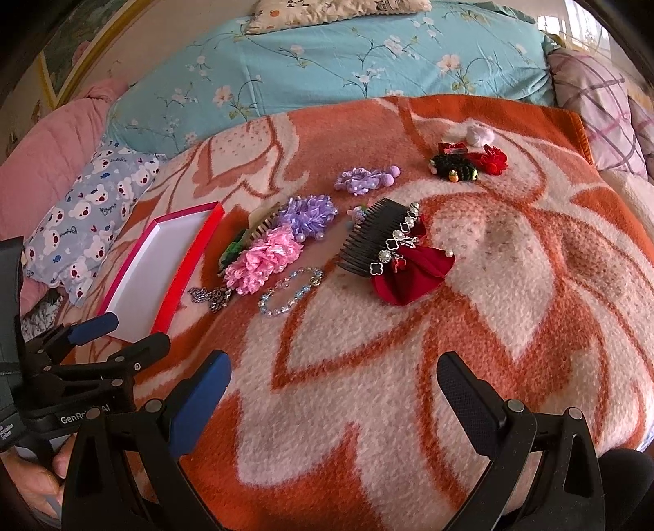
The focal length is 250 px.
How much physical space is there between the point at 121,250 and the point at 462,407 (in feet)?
2.426

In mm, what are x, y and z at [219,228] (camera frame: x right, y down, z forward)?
(-200, -92, 412)

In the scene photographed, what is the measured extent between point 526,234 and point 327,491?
1.012ft

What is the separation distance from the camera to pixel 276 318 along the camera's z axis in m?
0.238

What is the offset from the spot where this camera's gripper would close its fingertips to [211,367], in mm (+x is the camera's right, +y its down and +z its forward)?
(-50, -1, -39)

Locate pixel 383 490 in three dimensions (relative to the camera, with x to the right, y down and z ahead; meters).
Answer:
(0.035, 0.141, 0.123)

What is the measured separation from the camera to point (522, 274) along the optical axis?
7.29 inches

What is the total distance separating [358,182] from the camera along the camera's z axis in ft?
1.050

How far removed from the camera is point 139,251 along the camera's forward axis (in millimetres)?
424

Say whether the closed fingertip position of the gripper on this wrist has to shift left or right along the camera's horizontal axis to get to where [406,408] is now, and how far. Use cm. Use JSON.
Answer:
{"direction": "right", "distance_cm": 5.1}

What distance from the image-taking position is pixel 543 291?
166 mm

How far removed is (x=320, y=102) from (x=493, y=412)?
66.3cm

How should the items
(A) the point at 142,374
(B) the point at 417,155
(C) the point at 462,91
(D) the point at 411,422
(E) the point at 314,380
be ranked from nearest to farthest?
(D) the point at 411,422, (E) the point at 314,380, (A) the point at 142,374, (B) the point at 417,155, (C) the point at 462,91

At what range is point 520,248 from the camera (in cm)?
20.7

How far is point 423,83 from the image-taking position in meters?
0.440

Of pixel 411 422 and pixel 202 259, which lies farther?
pixel 202 259

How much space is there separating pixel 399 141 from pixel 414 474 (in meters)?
0.468

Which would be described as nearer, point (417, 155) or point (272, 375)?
point (272, 375)

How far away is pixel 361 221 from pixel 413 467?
22.0 centimetres

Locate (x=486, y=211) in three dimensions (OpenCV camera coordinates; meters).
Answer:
(0.186, -0.083, 0.256)

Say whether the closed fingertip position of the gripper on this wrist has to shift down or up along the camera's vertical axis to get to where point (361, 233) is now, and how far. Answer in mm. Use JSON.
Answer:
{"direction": "up", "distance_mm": 82}

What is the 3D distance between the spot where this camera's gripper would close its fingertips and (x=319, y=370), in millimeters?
72

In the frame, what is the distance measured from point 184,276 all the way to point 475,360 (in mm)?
376

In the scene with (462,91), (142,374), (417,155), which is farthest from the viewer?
(462,91)

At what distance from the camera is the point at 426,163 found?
0.334 meters

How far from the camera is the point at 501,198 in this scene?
25.8cm

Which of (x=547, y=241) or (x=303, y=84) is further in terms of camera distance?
(x=303, y=84)
